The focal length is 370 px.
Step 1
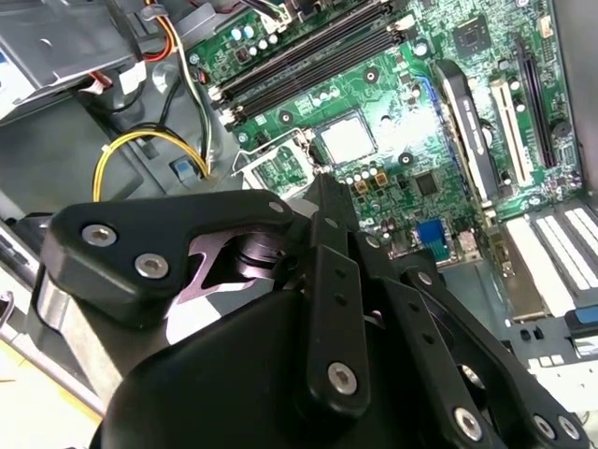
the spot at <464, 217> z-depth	33.0 centimetres.
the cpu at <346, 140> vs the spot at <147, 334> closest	The spot at <147, 334>.
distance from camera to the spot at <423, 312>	9.3 centimetres.
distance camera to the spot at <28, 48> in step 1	17.2 centimetres.
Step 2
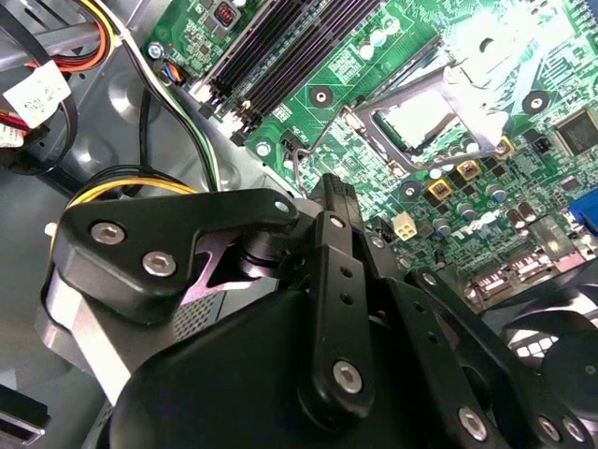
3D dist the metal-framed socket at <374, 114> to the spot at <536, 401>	14.3 centimetres.
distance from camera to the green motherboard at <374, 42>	17.3 centimetres.
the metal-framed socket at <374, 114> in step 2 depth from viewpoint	18.9 centimetres.
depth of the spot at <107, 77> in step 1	25.9 centimetres.
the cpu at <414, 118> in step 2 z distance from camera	18.6 centimetres.
